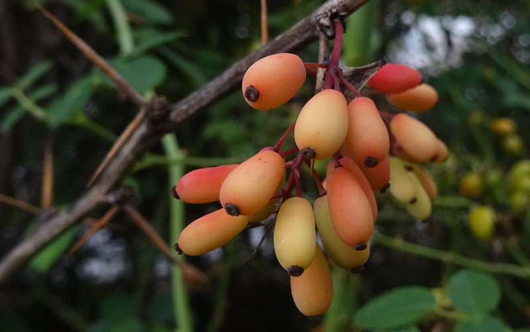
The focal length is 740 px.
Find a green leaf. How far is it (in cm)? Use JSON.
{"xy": [138, 73], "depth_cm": 15.4}
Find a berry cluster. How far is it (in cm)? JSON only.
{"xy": [343, 184], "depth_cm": 8.7}
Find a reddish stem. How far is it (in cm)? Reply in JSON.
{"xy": [337, 44], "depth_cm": 8.9}
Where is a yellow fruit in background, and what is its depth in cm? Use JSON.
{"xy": [481, 221], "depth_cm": 20.9}
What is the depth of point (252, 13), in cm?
29.0
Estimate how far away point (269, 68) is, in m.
0.088
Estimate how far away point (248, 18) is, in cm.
29.4
